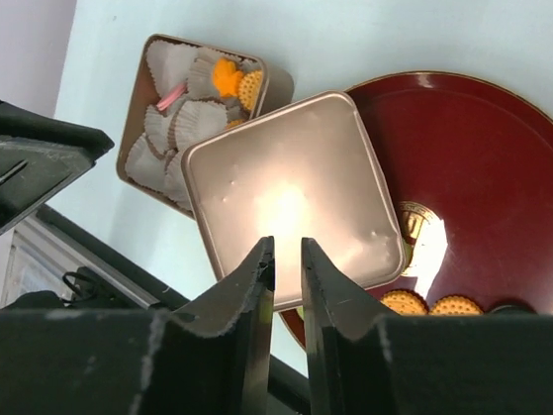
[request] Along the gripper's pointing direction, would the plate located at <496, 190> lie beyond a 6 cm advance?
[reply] yes
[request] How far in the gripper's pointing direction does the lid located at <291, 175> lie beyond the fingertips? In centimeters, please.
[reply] 17.2 cm
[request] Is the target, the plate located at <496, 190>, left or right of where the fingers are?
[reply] right
